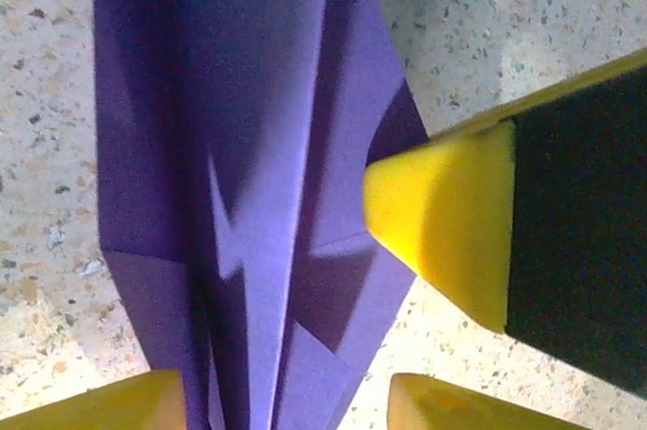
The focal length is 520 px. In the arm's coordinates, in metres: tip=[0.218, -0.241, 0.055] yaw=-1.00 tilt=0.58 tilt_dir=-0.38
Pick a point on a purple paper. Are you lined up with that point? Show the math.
Purple paper: pixel (207, 230)
Spot straight below the gripper: (225, 341)
Gap right in the image: about -0.003 m
Gap up in the image: about 0.025 m
Image right, in the arm's axes = (cos(yaw), sin(yaw)) = (cos(-1.00), sin(-1.00)) = (0.540, -0.841)
Image up, in the arm's axes = (-sin(yaw), cos(yaw)) = (0.841, 0.540)
Move = gap right * image right + gap up * image up = -0.003 * (0.540, -0.841) + 0.025 * (0.841, 0.540) = (0.019, 0.016) m
New position = tip + move = (0.218, -0.241) + (0.019, 0.016) = (0.237, -0.225) m
Distance to move = sqrt(0.019^2 + 0.016^2) = 0.025 m
Lined up (within 0.02 m)? 0.025 >= 0.02, so no
